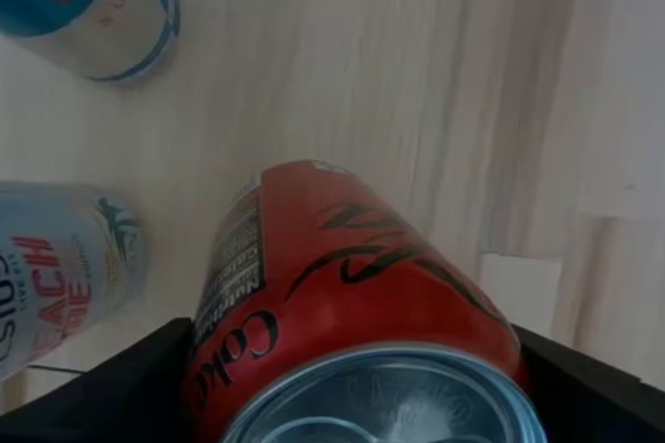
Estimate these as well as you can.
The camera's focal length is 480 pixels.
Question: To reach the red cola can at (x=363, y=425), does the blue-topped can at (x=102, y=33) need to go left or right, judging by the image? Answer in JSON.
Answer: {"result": "right"}

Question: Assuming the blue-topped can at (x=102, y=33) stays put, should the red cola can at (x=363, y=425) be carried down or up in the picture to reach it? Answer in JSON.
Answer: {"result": "up"}

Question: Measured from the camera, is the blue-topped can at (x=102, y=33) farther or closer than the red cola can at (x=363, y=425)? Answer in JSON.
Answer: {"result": "farther"}

